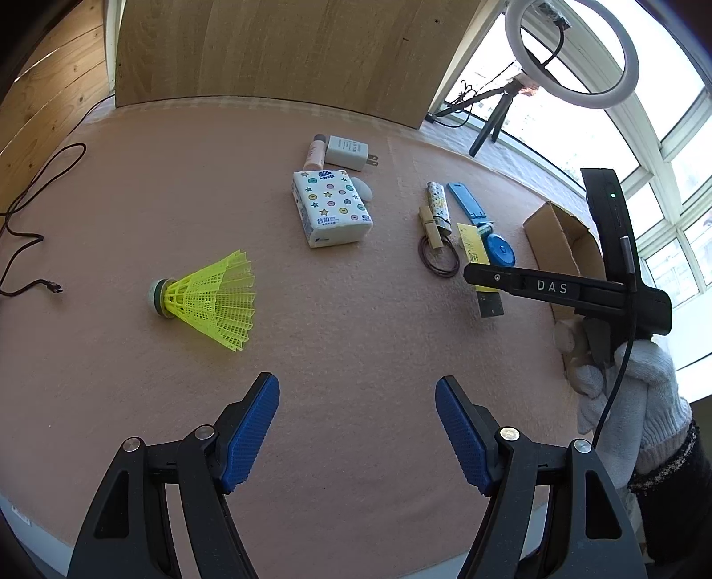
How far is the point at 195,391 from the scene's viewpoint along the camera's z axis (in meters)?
0.154

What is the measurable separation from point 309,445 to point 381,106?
0.463 metres

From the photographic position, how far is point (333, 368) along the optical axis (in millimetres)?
192

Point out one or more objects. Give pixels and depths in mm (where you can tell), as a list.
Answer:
- cable (28, 235)
- wooden board (285, 49)
- yellow card (470, 243): 246 mm
- yellow shuttlecock (214, 303): 131 mm

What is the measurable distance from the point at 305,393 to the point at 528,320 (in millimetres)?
266

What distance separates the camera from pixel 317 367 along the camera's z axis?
0.621 feet

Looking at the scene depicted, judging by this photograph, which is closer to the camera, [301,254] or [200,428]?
[200,428]

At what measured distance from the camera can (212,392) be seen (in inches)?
6.24

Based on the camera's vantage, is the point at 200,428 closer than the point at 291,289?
Yes

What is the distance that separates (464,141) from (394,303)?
43.1 cm

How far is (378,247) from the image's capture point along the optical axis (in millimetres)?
251

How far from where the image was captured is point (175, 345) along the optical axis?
0.528ft

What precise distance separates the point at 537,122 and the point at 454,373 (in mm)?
737

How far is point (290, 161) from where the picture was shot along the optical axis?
0.267m

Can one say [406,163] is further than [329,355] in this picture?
Yes

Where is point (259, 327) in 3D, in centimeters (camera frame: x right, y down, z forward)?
(-7.0, 1.7, 18.8)

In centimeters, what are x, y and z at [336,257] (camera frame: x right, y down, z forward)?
(-1.9, -4.0, 23.2)

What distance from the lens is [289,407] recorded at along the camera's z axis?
0.171m
